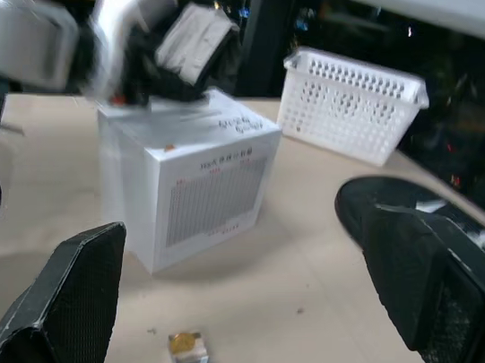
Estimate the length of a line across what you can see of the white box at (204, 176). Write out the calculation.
Physical span ≈ 20.9 cm
Endpoints: (103, 194), (272, 165)
Span in the image = √((272 - 103)² + (194 - 165)²) = 171 px
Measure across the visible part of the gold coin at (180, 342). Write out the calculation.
Physical span ≈ 2.6 cm
Endpoints: (169, 345), (196, 340)
Span in the image = √((196 - 169)² + (345 - 340)²) = 27 px
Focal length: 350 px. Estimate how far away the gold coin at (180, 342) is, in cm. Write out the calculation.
Distance = focal length × physical span / span in the image = 350 × 2.6 / 27 = 33.7 cm
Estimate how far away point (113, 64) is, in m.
0.287
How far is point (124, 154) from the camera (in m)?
0.371
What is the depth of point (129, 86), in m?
0.312
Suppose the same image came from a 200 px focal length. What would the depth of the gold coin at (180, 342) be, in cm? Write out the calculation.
Distance = focal length × physical span / span in the image = 200 × 2.6 / 27 = 19.3 cm
